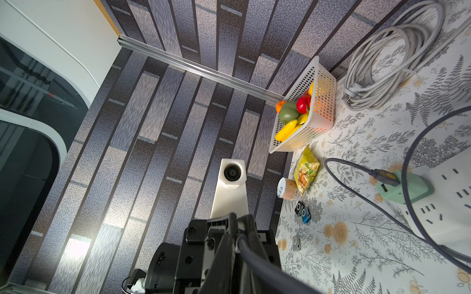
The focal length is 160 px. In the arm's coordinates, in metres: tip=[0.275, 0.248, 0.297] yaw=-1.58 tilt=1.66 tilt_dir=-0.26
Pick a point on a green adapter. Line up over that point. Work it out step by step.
Green adapter: pixel (421, 189)
Where the gripper would land: right of the picture
Offset right in the picture ~ 0.059 m (as if seen from straight overhead; perspective puts the point's pixel left of the landing spot)
Offset up in the picture ~ 0.130 m
Picture right, in the arm's axes = (cos(yaw), sin(yaw)) = (cos(-1.58), sin(-1.58)) = (-0.009, -1.000)
Picture up, in the arm's axes = (-sin(yaw), cos(yaw)) = (1.000, -0.009)
Move = offset right * picture right + offset up * picture up = 0.059 * (-0.009, -1.000) + 0.130 * (1.000, -0.009) = (0.129, -0.060) m
New position = tip + move = (0.275, 0.248) + (0.129, -0.060) = (0.404, 0.188) m
Distance to move = sqrt(0.129**2 + (-0.060)**2) = 0.142 m
Lined up already (within 0.02 m)? 0.142 >= 0.02, so no
